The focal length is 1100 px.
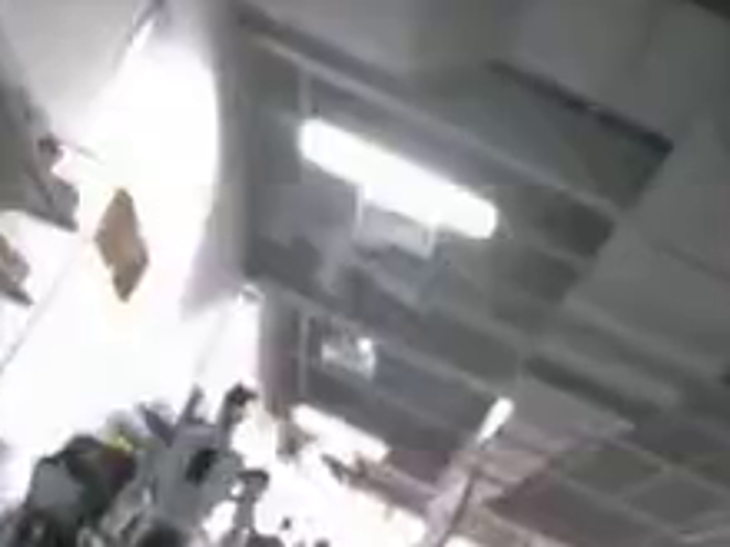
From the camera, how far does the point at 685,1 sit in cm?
472.7

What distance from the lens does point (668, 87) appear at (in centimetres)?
532.9

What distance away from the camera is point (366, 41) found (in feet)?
19.728

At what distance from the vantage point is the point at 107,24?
195.41 inches

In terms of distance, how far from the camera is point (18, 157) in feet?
12.535

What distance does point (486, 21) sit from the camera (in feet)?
18.460

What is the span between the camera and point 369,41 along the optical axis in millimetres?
5990

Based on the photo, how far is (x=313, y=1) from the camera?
19.544 ft
